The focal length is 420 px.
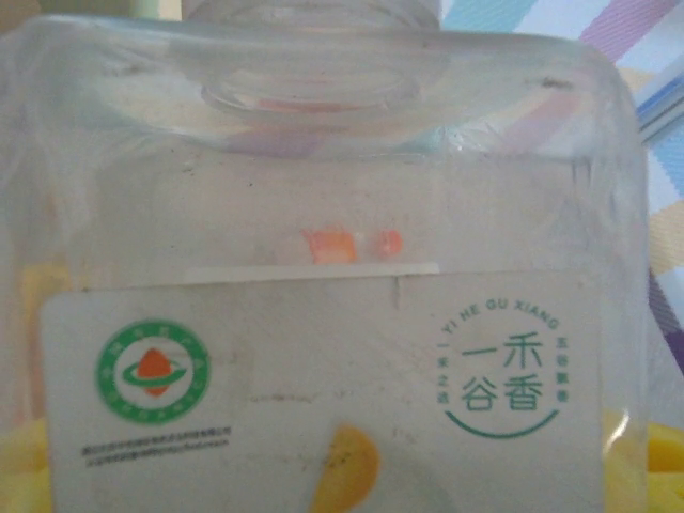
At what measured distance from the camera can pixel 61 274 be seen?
0.192 m

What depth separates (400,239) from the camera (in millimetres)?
254

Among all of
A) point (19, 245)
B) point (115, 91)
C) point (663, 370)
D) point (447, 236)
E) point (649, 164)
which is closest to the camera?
point (19, 245)

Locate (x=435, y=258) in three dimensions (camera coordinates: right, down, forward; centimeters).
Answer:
(6.2, 0.0, 26.2)

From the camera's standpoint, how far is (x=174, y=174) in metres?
0.204

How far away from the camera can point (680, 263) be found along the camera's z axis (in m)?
0.621

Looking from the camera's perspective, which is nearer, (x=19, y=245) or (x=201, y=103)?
(x=19, y=245)

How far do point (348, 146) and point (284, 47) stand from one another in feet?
0.205

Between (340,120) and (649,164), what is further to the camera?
(649,164)

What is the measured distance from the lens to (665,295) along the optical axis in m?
0.640

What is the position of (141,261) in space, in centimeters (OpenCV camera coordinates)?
(-9.0, 0.2, 19.4)

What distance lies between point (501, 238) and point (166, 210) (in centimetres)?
20.9

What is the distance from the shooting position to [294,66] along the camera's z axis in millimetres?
224

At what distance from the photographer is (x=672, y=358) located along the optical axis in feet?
1.849

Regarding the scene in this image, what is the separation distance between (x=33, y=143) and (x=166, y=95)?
2.61 inches

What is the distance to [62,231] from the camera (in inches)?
7.44

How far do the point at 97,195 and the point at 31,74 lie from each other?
2.74 inches
